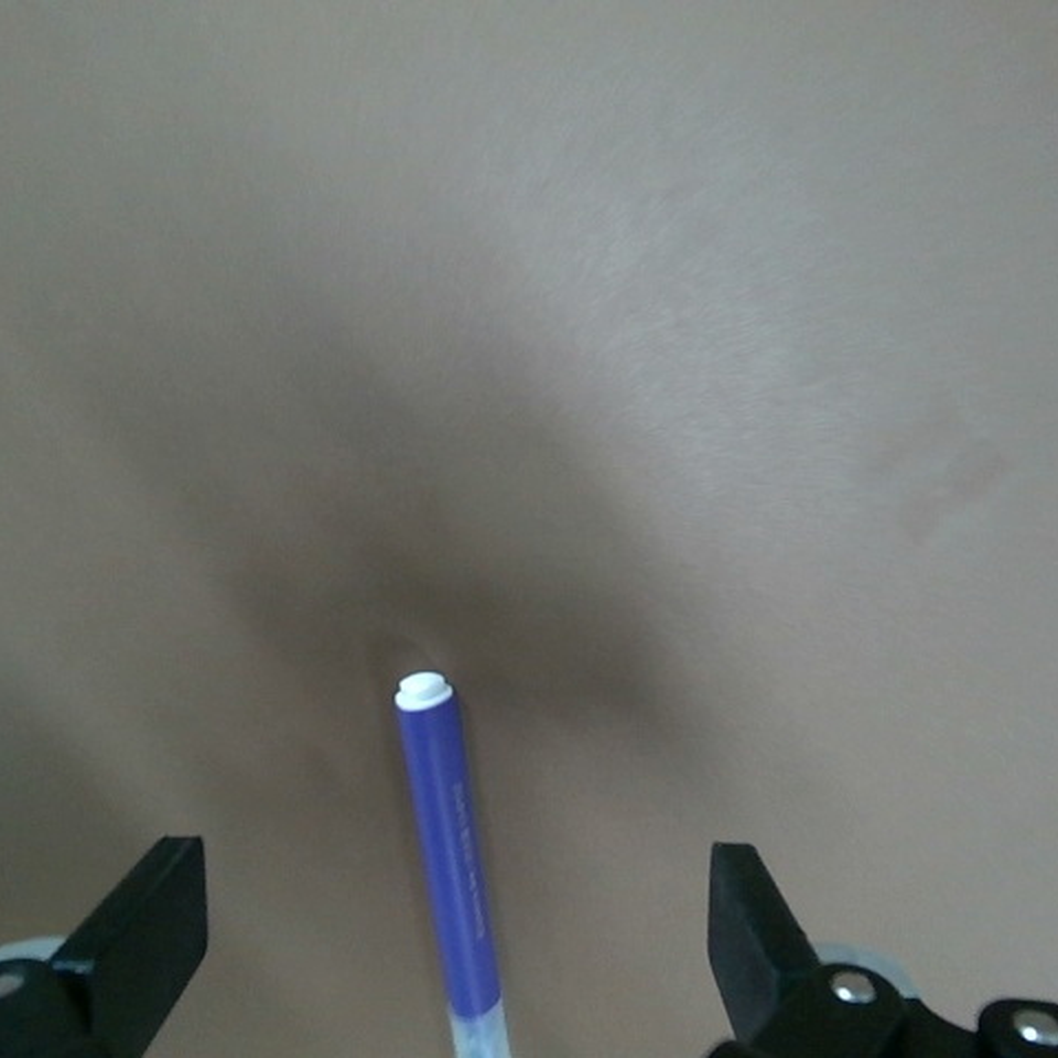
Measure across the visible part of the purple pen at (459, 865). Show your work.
True size ~ 1.5 cm
Endpoints: (426, 871), (480, 862)
Size in pixels = sqrt((480 - 426)**2 + (871 - 862)**2) = 55 px
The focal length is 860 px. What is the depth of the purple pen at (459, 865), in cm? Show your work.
Depth = focal length * true size / size in pixels = 860 * 1.5 / 55 = 23.5 cm
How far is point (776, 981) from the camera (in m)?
0.113
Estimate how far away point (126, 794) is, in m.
0.237
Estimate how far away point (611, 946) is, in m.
0.237
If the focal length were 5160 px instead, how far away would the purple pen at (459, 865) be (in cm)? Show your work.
Depth = focal length * true size / size in pixels = 5160 * 1.5 / 55 = 140.7 cm
